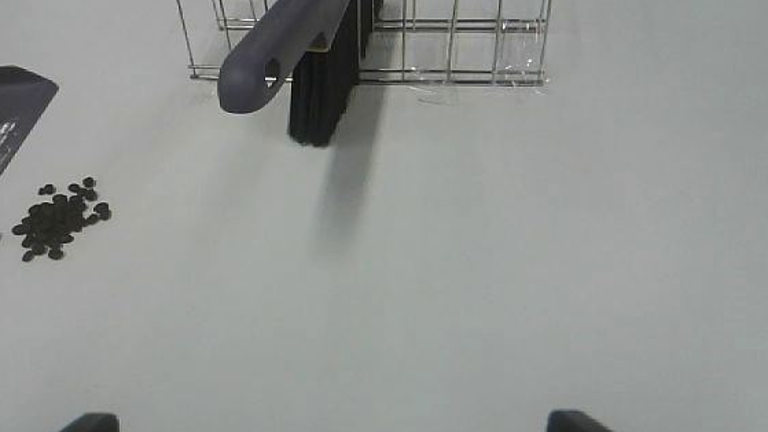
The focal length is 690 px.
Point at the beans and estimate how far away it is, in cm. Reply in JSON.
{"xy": [58, 223], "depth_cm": 49.0}
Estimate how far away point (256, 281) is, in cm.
44.6
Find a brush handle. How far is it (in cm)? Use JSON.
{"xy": [286, 37], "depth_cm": 37.6}
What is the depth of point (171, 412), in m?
0.39
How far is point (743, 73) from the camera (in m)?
0.55
